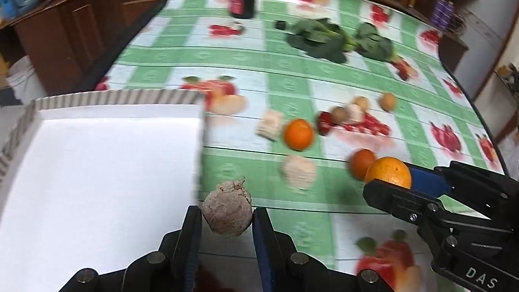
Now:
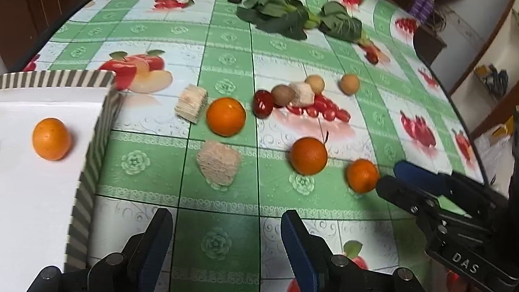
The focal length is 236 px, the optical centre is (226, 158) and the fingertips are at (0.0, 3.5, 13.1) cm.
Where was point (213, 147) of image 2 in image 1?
[295, 159]
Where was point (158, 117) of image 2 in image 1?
[241, 136]
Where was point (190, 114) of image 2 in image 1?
[271, 133]
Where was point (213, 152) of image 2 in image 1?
[296, 163]
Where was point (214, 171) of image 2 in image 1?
[297, 178]
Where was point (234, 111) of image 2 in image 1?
[306, 130]
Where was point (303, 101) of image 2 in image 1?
[354, 119]
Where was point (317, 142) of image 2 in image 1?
[370, 153]
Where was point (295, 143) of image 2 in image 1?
[353, 154]
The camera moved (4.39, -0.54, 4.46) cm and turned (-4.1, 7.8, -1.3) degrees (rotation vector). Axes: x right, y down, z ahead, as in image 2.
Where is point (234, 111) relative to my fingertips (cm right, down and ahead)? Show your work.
Match in image 1: (306, 130)
Lens distortion: too large to triangulate
Estimated depth ≈ 18.4 cm
Right of the camera = (x - centre x) × depth / focal length = (234 - 226) × 18.4 / 236 = 0.6 cm
Down from the camera = (y - centre y) × depth / focal length = (111 - 158) × 18.4 / 236 = -3.7 cm
From the fingertips = (right, down, depth) - fingertips = (0.6, -3.7, 18.4) - (0.0, 3.5, 13.1) = (0.6, -7.2, 5.3) cm
Would the fingertips close on that exact spot? no
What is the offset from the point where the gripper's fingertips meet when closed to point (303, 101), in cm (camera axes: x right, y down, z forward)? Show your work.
Match in image 1: (354, 119)
Lens distortion: too large to triangulate
Estimated depth ≈ 21.9 cm
Right of the camera ≈ 7.6 cm
Down from the camera ≈ -5.7 cm
From the fingertips = (right, down, depth) - fingertips = (7.6, -5.7, 21.9) - (0.0, 3.5, 13.1) = (7.6, -9.2, 8.8) cm
Would the fingertips close on that exact spot? no
